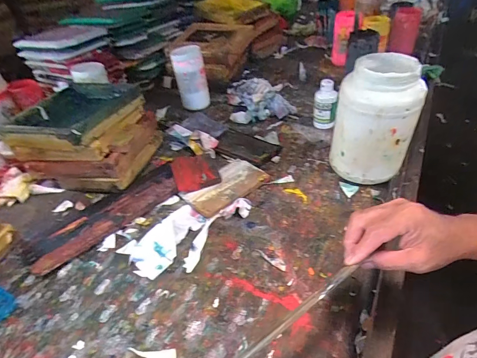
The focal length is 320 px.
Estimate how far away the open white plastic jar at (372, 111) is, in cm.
68.3
